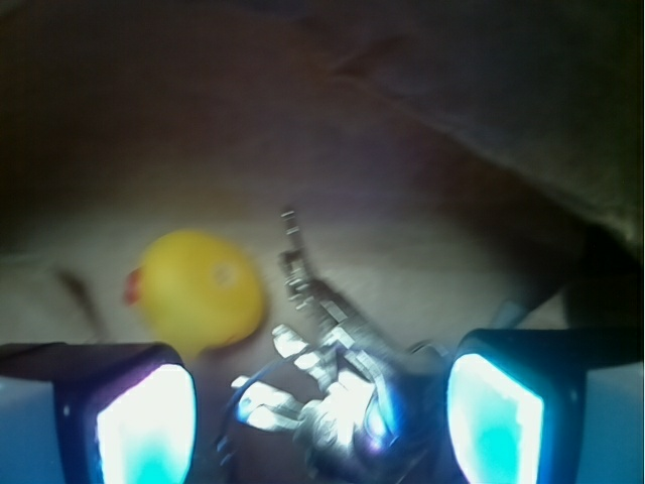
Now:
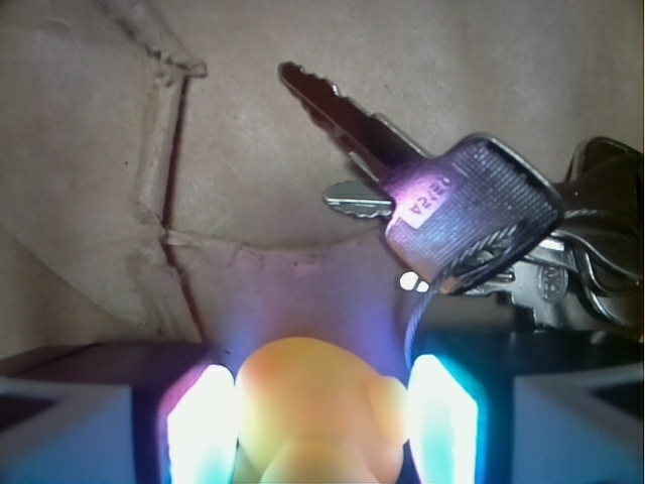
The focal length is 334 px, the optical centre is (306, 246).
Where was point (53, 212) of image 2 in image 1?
out of view
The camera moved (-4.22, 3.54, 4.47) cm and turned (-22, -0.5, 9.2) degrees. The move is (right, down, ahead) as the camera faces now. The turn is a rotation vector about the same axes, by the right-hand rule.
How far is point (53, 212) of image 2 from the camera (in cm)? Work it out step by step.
Same point in image 1: out of view, so can't triangulate
Depth ≈ 6.1 cm
